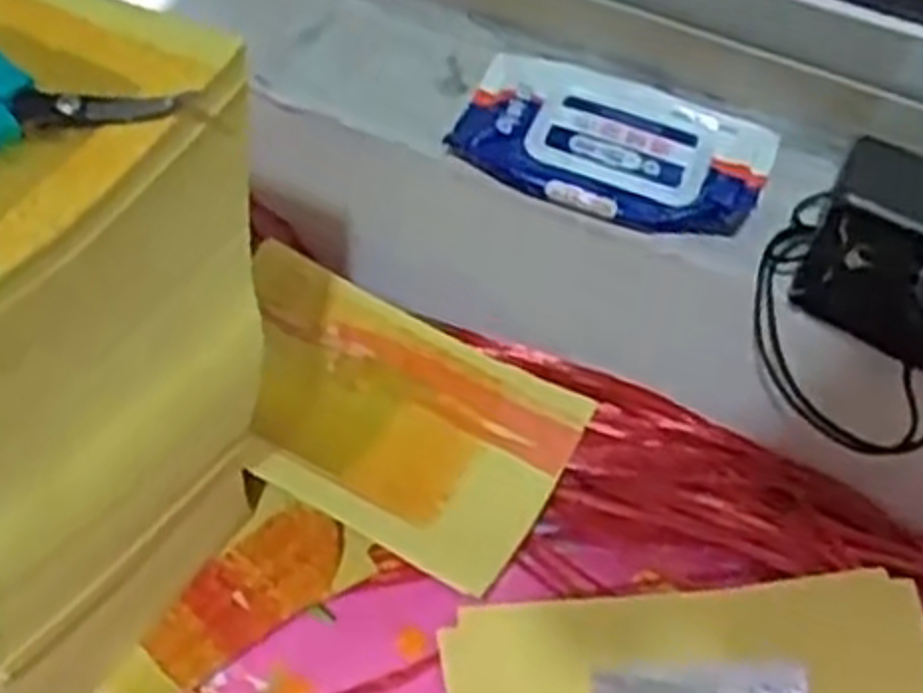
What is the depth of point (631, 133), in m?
0.719
